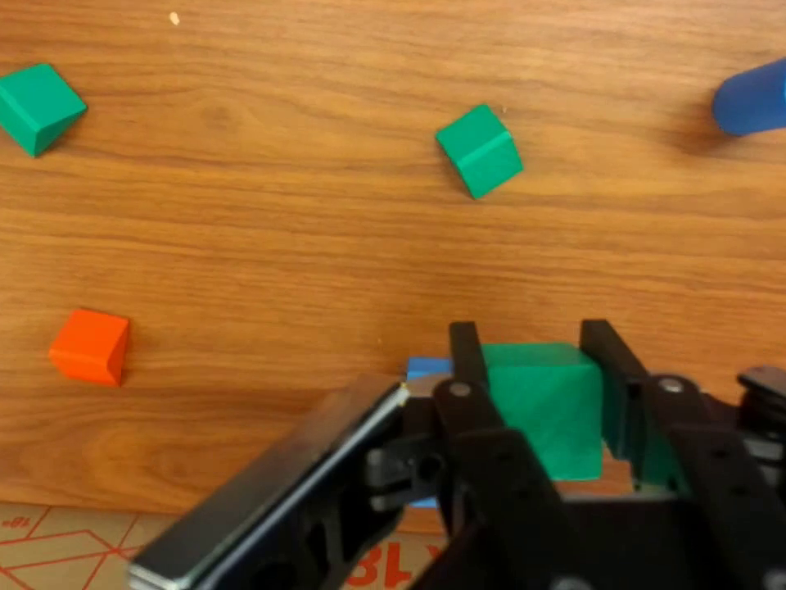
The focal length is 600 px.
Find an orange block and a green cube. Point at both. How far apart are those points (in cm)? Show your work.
Orange block: pixel (88, 349), depth ~ 31.2 cm
Green cube: pixel (37, 107), depth ~ 28.9 cm
Gap across the image ~ 11.9 cm
Depth gap = 31.2 - 28.9 = 2.3 cm
Straight-line distance = sqrt(gap across the image**2 + depth gap**2) = sqrt(11.9**2 + 2.3**2) = 12.1 cm
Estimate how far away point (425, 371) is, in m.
0.315
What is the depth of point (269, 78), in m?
0.301
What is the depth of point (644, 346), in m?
0.329
